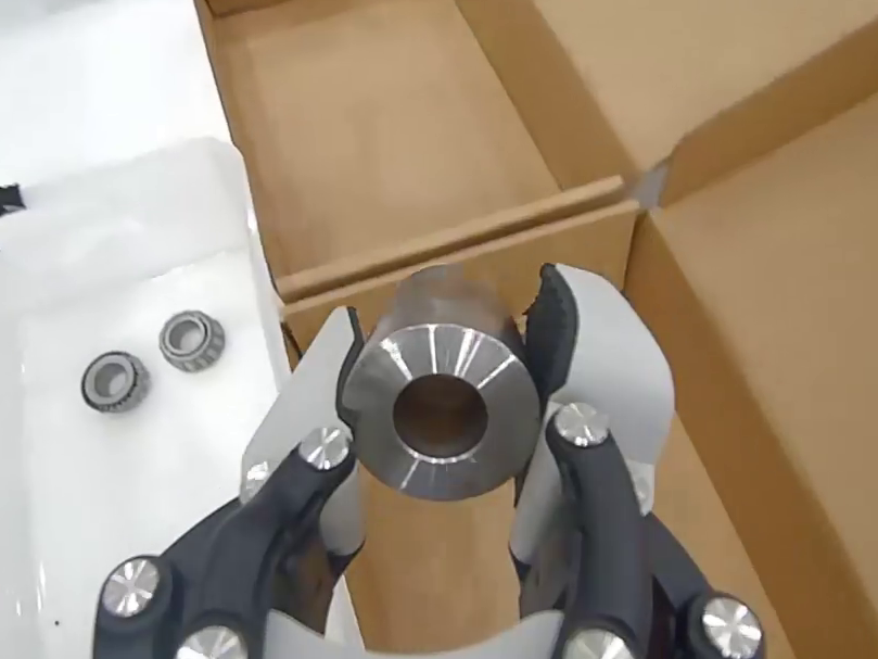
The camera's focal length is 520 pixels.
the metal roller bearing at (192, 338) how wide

Approx. 3.9 centimeters

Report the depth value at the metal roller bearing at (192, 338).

Approx. 32.8 centimeters

